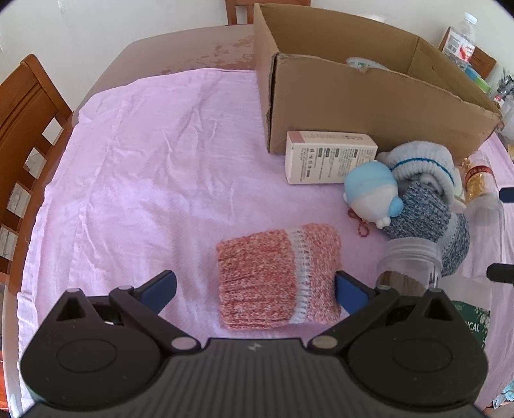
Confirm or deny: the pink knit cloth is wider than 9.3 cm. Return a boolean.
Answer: false
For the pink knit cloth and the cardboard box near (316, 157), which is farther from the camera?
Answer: the cardboard box
